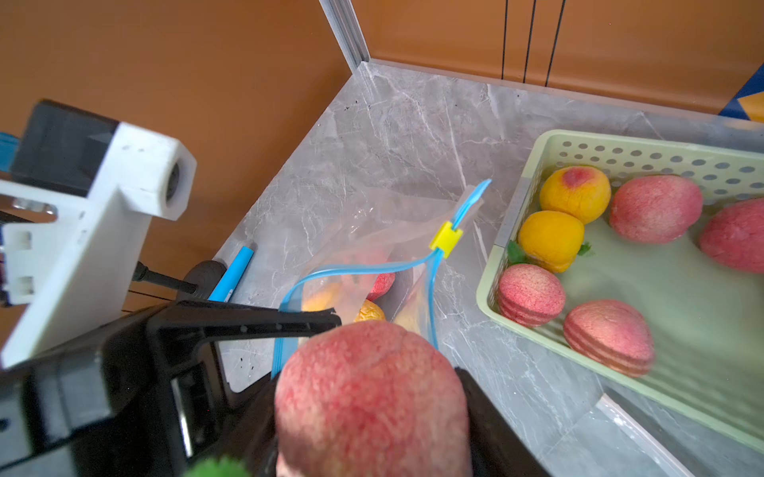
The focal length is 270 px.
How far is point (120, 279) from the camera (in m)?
0.11
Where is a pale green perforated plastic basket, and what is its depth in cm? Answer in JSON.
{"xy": [688, 313], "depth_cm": 25.7}
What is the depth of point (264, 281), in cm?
46.7
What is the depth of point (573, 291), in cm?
29.7
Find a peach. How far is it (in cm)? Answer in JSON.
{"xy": [656, 209], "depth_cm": 25.1}
